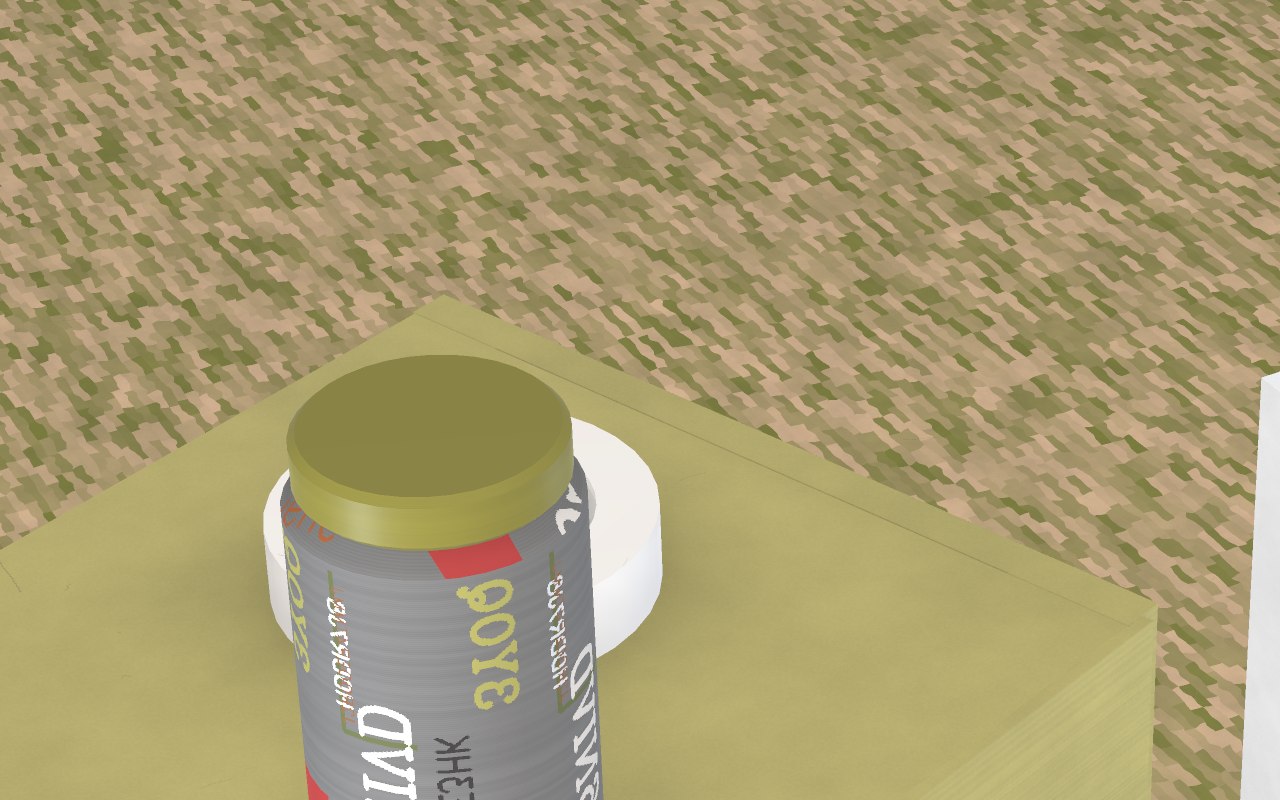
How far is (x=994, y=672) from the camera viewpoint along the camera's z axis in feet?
3.686

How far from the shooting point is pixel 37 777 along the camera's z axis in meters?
1.098

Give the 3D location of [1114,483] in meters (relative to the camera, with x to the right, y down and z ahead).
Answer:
(0.443, 0.078, 3.851)

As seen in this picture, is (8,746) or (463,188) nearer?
(8,746)

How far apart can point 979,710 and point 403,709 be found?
195 mm

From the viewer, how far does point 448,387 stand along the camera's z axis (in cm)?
99.7

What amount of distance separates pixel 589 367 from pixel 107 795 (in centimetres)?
24.5

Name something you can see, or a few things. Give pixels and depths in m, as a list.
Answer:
- jar (441, 586): 0.963 m

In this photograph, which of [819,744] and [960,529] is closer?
[819,744]

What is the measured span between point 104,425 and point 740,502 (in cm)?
285.7

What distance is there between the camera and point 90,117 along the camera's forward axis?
4.558 meters

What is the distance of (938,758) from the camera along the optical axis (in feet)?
3.580

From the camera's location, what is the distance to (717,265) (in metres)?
4.227

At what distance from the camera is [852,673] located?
1.125 metres

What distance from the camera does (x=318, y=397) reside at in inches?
39.18

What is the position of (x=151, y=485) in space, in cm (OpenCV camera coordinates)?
(-14.5, 2.5, 122.0)

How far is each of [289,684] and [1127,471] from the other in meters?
2.793
